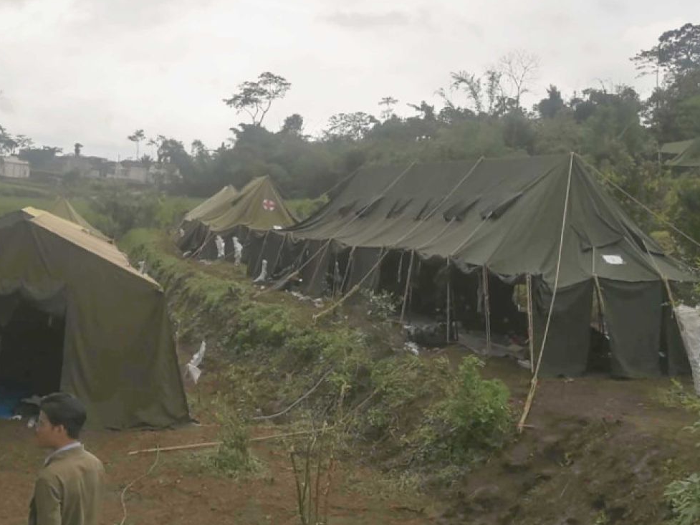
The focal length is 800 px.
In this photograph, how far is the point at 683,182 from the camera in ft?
53.4

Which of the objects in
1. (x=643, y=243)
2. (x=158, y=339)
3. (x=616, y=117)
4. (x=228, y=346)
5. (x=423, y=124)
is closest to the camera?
(x=158, y=339)

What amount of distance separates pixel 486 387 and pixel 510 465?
0.94m

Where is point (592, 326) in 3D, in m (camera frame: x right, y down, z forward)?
(4.07, 1.08, 13.55)

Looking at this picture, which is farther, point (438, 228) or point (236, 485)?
point (438, 228)

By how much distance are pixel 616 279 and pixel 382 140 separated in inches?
1541

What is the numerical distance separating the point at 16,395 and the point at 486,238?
7609 millimetres

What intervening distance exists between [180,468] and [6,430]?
102 inches

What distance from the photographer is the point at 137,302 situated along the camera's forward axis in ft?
32.8

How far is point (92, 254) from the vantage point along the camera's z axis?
32.5 feet

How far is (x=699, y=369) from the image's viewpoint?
979 cm

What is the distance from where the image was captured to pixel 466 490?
26.2ft

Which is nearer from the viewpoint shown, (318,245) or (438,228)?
(438,228)

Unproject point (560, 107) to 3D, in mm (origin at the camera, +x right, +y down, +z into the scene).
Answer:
(14697, -10860, 56362)

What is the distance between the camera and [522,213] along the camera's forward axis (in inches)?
510

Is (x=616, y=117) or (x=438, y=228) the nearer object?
(x=438, y=228)

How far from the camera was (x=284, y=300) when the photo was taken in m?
17.5

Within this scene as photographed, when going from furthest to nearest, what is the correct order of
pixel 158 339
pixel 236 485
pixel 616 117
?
pixel 616 117 → pixel 158 339 → pixel 236 485

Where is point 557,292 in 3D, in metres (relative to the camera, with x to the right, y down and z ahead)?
(2.81, 0.41, 10.95)

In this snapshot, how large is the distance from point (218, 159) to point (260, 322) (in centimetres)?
4111

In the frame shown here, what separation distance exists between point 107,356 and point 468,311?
25.4 ft

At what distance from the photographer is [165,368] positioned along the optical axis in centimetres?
1001

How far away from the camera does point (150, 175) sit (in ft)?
228
